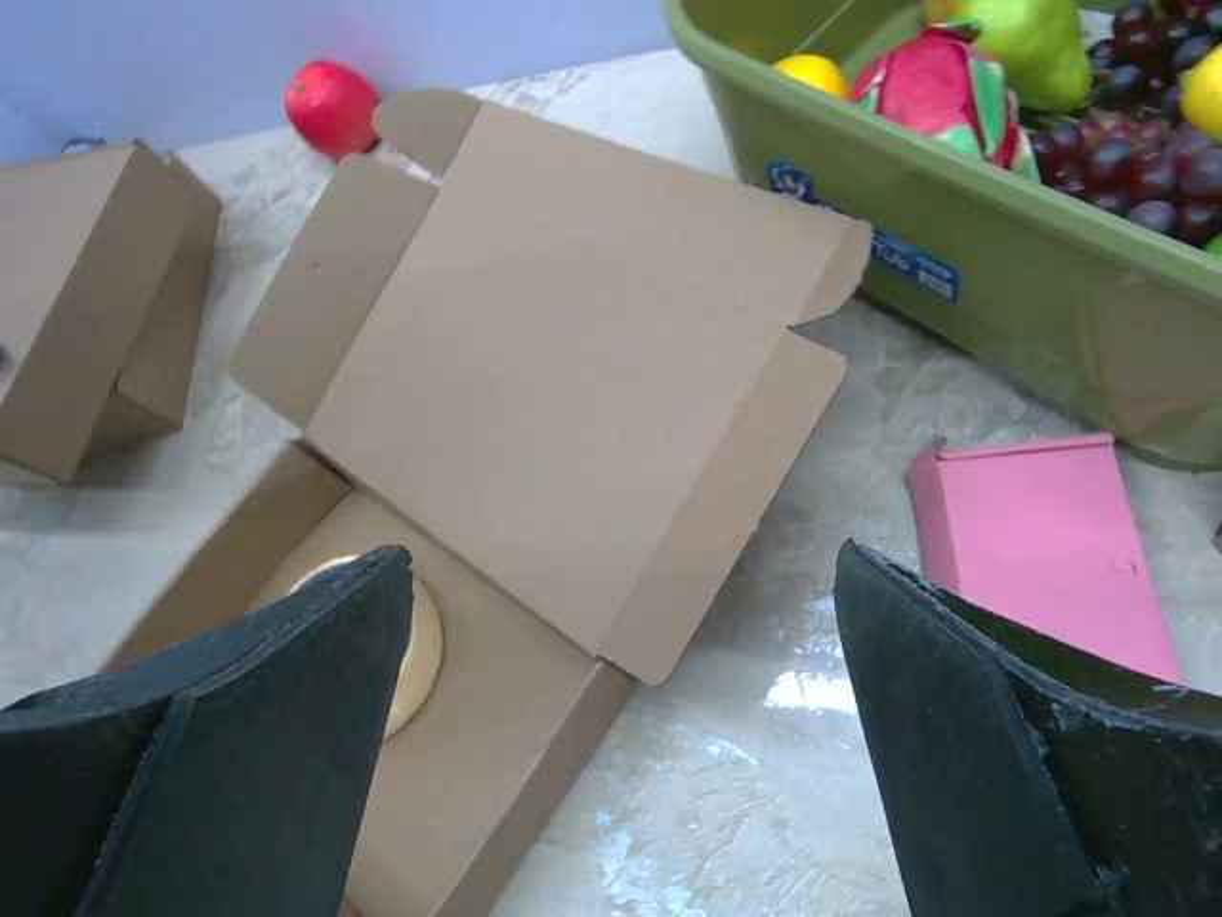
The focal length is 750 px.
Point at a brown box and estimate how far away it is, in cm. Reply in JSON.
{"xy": [107, 230], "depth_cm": 53.9}
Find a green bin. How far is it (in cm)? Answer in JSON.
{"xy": [1096, 310], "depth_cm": 29.0}
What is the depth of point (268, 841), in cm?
9.0
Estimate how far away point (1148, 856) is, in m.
0.061
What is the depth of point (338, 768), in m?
0.112
